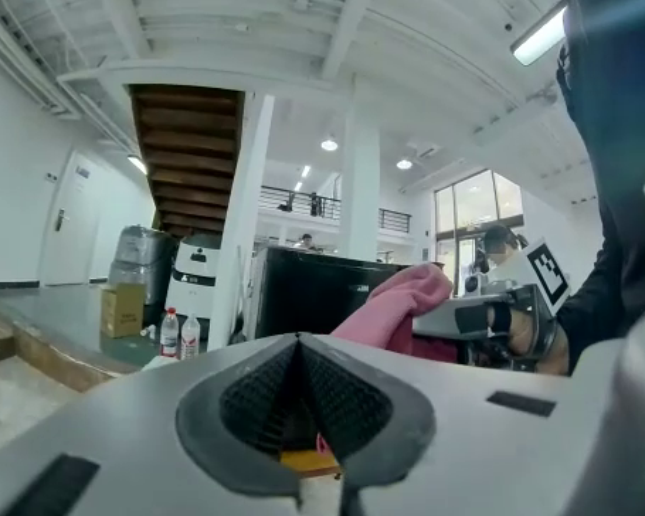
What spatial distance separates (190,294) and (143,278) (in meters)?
0.616

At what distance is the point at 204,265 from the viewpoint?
1.996 metres

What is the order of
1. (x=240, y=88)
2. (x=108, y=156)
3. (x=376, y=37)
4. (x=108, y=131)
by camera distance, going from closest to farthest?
(x=376, y=37) < (x=240, y=88) < (x=108, y=131) < (x=108, y=156)

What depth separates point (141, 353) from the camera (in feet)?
4.336

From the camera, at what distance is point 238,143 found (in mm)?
2070

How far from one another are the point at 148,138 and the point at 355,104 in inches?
93.39

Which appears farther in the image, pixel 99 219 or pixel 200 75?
pixel 99 219

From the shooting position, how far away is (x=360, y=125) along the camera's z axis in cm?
153.0

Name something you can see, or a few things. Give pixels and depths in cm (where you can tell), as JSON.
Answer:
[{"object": "cloth", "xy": [397, 312]}, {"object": "fridge", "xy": [325, 291], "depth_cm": 48.8}]

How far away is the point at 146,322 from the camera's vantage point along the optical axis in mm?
1792

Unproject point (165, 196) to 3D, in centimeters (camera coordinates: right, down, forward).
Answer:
(-220.1, -82.8, 243.9)

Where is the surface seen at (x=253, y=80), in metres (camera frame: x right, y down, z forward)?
(-0.548, -1.481, 1.359)

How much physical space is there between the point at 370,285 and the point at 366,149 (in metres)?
1.372

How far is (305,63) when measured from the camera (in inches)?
55.28

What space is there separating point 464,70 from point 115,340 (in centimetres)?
385.7

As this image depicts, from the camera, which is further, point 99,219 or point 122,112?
point 99,219

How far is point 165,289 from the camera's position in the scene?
6.907ft

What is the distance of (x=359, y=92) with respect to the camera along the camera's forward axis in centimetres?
154.8
